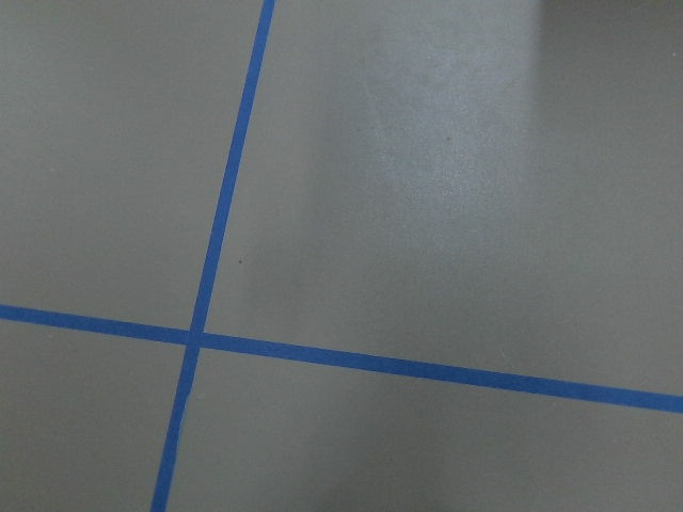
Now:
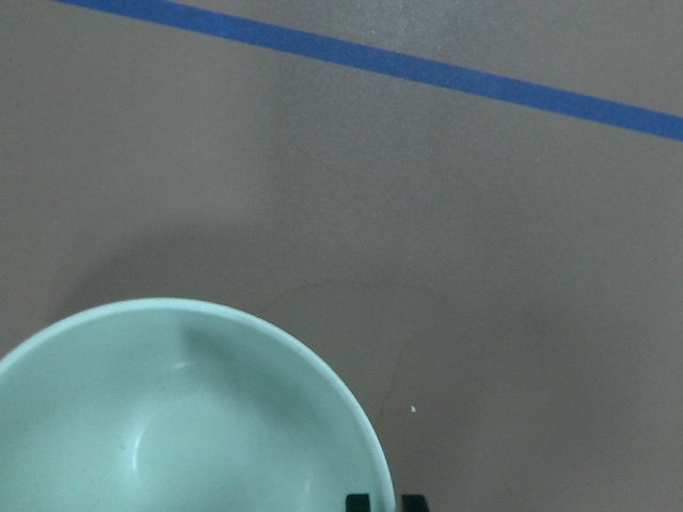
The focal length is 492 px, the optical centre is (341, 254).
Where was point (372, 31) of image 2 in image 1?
[485, 359]
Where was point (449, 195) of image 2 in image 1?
[555, 471]
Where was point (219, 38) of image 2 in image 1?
[386, 374]
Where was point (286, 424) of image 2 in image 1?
out of view
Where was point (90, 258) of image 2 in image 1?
out of view
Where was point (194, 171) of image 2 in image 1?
[379, 466]
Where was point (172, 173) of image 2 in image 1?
[365, 469]
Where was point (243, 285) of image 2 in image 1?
out of view
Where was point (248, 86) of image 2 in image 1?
[408, 404]
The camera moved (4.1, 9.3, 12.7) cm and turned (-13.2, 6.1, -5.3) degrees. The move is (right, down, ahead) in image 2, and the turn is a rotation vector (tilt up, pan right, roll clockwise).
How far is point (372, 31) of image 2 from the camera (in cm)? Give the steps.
Same point in image 1: (485, 359)
Lens distortion: small
With the camera's turn undone = (485, 359) rotated by (13.2, -6.1, 5.3) degrees = (422, 253)
Parallax in y = 253 - 31 = 222 px
Pixels from centre = 253 - 254 = -1 px
Depth = (focal length × move down - pixels from centre × move ahead) / parallax = (492 × 9.3 - (-1) × 12.7) / 222 = (4575.6 - (-12.7)) / 222 = 4588.3 / 222 = 20.7 cm
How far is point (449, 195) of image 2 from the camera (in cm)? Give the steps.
Same point in image 1: (555, 471)
Lens distortion: small
With the camera's turn undone = (555, 471) rotated by (13.2, -6.1, 5.3) degrees = (469, 355)
Parallax in y = 355 - 195 = 160 px
Pixels from centre = 355 - 254 = 101 px
Depth = (focal length × move down - pixels from centre × move ahead) / parallax = (492 × 9.3 - 101 × 12.7) / 160 = (4575.6 - 1282.7) / 160 = 3292.9 / 160 = 20.6 cm
